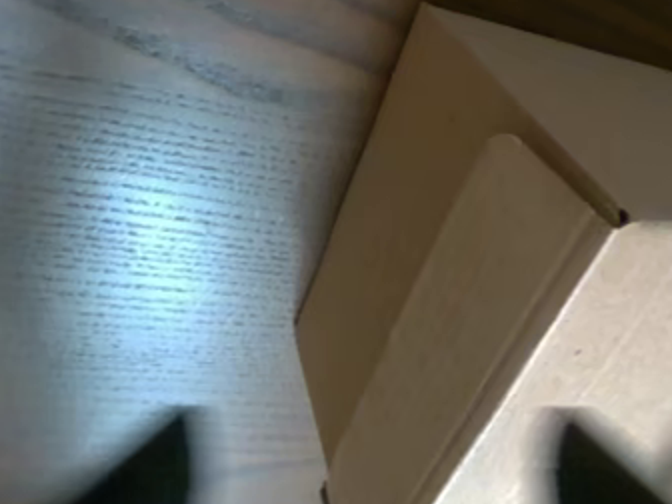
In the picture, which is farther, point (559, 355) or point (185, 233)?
point (185, 233)

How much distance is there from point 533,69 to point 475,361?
2.88 inches

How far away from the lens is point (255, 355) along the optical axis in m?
0.259

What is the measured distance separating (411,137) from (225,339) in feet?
0.384

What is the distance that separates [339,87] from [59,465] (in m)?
0.197

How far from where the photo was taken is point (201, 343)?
9.75 inches

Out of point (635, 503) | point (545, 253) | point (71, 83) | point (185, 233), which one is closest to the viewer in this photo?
point (635, 503)

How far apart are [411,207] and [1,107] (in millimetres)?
110

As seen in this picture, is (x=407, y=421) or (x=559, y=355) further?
(x=407, y=421)

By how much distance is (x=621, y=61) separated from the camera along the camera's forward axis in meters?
0.203

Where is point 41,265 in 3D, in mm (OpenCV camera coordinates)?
(-92, 4, 207)

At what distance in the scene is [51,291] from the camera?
215 mm

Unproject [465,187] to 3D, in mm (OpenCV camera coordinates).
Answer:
(29, -15, 144)

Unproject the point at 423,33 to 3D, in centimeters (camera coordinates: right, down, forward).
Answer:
(2.4, -6.0, 17.5)

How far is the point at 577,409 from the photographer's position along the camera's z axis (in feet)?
0.450

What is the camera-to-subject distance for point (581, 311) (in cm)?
11.5

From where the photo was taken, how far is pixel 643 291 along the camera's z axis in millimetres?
116

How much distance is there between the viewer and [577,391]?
0.433 ft

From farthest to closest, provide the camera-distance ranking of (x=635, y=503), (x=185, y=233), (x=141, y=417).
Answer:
(x=141, y=417) > (x=185, y=233) > (x=635, y=503)

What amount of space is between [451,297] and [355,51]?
0.079 m

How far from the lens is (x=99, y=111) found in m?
0.178

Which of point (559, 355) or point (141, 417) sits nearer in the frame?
point (559, 355)

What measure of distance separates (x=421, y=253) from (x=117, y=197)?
0.312 ft
